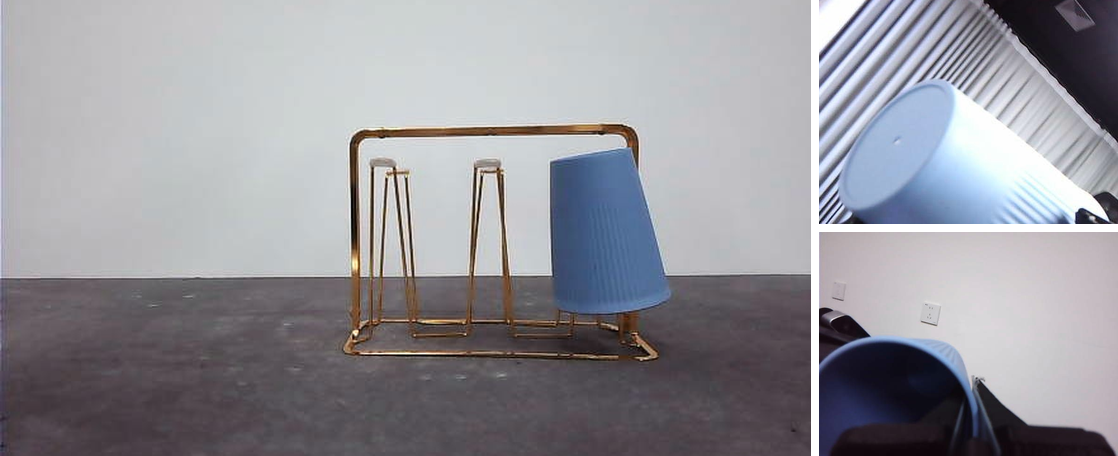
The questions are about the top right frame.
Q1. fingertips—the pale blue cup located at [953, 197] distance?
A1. ~19 mm

